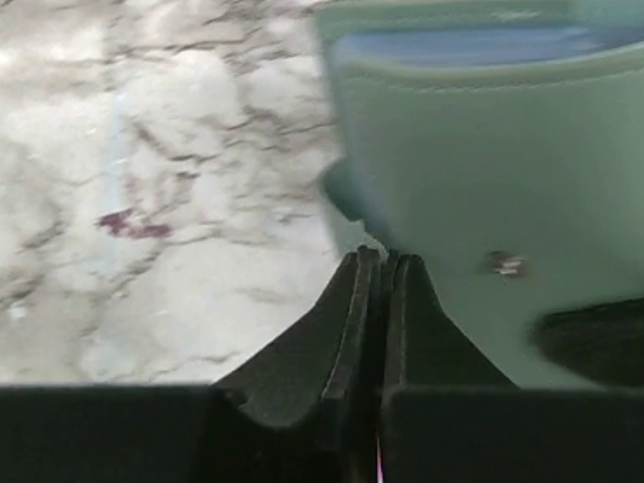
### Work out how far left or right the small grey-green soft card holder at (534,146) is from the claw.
2.7 cm to the right, approximately.

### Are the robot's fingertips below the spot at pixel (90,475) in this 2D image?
No.

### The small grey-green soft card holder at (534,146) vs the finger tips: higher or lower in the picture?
The small grey-green soft card holder at (534,146) is higher in the picture.

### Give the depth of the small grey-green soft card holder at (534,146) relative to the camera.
It's 11.8 cm away.

